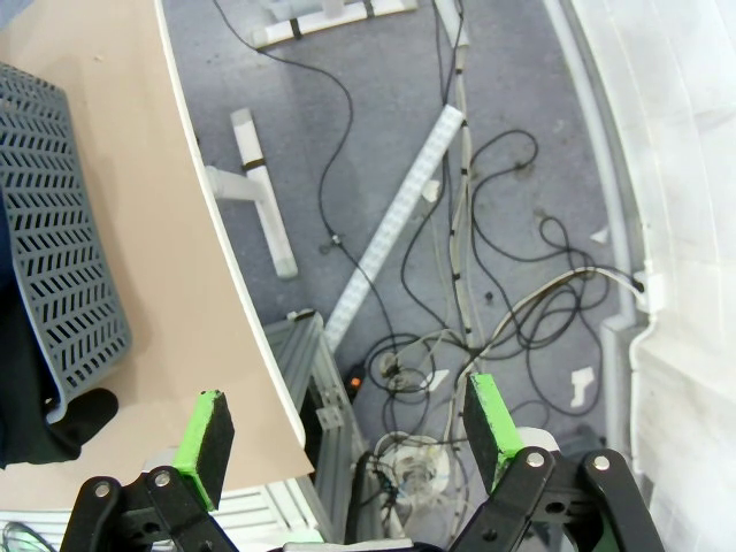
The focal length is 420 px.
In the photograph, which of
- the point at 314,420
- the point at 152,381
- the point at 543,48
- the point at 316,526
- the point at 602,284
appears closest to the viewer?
the point at 152,381

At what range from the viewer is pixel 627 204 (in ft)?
3.784

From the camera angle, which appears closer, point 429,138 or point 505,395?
point 429,138

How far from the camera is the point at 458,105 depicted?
1.144m

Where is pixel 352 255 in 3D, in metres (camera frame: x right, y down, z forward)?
(-0.046, -0.094, 1.229)

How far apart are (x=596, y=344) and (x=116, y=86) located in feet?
4.803

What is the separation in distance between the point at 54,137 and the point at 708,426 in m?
1.402

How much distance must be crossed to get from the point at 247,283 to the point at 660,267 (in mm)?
1288

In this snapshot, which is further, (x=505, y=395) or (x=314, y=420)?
(x=505, y=395)

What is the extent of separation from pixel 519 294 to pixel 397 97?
70.7cm

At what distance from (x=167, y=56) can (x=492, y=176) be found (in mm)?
1049

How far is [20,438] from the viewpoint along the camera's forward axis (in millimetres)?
219

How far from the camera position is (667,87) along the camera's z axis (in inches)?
31.41

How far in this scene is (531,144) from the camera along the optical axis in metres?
1.165

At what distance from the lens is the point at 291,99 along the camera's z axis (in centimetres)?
113.8

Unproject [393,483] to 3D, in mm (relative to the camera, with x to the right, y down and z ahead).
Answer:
(85, 641, 1270)

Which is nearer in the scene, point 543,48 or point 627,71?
point 627,71

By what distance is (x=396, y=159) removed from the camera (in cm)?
117.6

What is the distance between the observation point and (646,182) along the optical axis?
103.6 cm

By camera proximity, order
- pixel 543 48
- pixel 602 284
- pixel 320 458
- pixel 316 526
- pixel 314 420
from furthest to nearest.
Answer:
pixel 602 284 → pixel 543 48 → pixel 314 420 → pixel 320 458 → pixel 316 526

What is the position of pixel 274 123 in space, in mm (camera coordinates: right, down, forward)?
(-276, -484, 1152)

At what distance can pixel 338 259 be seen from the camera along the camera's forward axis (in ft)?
4.037

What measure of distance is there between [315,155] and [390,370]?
69.2cm
